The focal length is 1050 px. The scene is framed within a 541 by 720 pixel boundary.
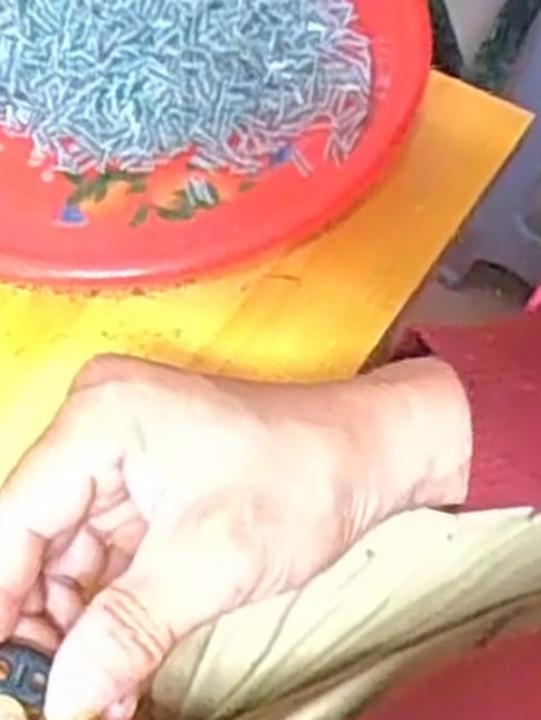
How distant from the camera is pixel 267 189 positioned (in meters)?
0.420

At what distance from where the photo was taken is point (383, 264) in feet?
1.332

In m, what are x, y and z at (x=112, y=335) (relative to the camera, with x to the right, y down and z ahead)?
(-0.058, -0.009, 0.385)

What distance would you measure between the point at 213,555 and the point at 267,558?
0.045 ft

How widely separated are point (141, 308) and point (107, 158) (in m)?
0.070

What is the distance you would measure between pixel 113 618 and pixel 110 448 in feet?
0.145

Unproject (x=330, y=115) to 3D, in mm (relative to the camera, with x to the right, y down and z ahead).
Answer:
(24, -101, 438)

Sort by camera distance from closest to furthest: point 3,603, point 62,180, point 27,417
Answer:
point 3,603 < point 27,417 < point 62,180

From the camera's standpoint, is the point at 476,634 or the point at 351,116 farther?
the point at 351,116

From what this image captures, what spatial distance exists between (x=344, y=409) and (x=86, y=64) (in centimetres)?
21.0

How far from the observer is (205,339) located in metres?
0.387

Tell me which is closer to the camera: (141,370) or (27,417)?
(141,370)

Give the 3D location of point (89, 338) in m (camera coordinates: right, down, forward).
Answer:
(-0.067, -0.008, 0.386)

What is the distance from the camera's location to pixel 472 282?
983 millimetres

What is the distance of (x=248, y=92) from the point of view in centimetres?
42.6

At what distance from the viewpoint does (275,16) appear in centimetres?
44.1

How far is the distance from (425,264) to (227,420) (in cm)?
15.8

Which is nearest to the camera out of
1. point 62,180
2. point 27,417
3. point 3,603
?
point 3,603

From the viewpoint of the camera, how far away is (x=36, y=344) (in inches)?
15.12

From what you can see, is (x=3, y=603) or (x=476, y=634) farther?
(x=476, y=634)

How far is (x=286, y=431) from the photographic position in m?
0.280

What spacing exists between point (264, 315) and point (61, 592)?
5.49 inches

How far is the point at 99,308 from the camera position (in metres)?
0.392
